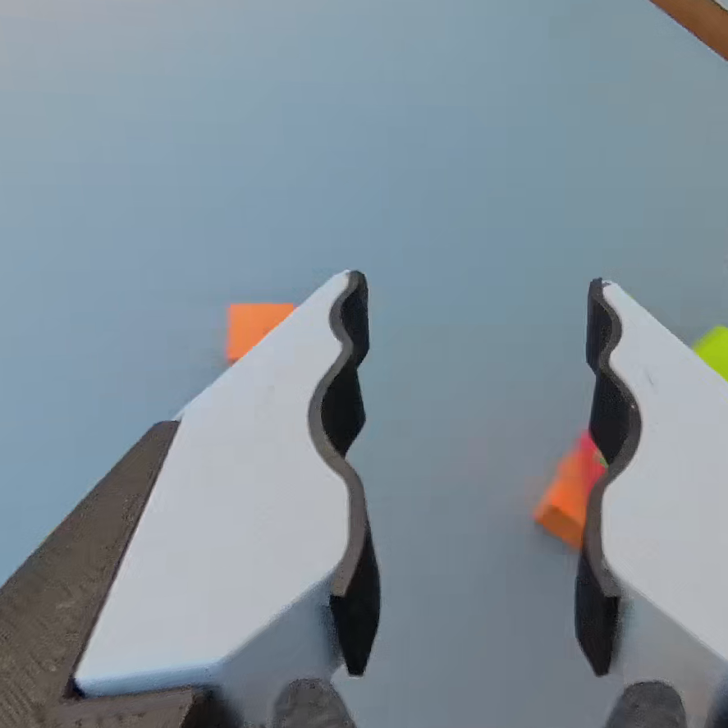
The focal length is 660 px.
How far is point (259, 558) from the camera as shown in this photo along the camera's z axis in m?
0.077

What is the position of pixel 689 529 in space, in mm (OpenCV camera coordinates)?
(38, 19, 72)

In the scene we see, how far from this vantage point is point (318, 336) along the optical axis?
0.114 metres

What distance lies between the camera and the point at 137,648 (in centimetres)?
7.0

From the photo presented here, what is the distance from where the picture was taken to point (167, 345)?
294 millimetres

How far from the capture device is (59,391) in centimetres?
28.3

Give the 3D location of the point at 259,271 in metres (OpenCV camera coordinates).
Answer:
(-0.043, -0.043, 0.313)

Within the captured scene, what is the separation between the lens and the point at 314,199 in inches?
13.17

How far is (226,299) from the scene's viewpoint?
0.306 m

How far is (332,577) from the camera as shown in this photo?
7.4 centimetres

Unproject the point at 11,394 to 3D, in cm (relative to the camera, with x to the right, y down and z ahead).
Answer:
(-12.8, 1.0, 28.2)

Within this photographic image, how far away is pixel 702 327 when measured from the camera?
312 millimetres
